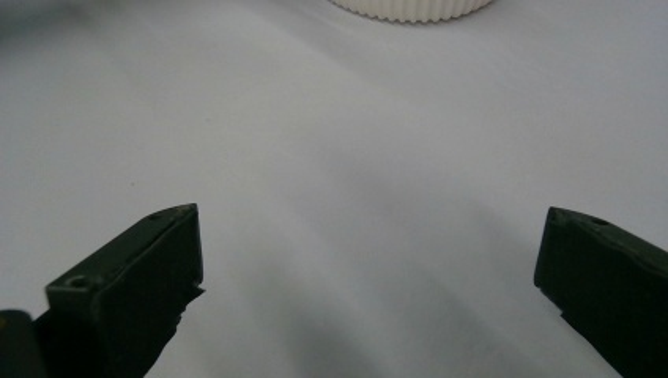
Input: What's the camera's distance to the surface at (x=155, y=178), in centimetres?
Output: The depth is 16.8 cm.
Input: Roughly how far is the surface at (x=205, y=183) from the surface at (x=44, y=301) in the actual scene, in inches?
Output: 2.9 in or so.
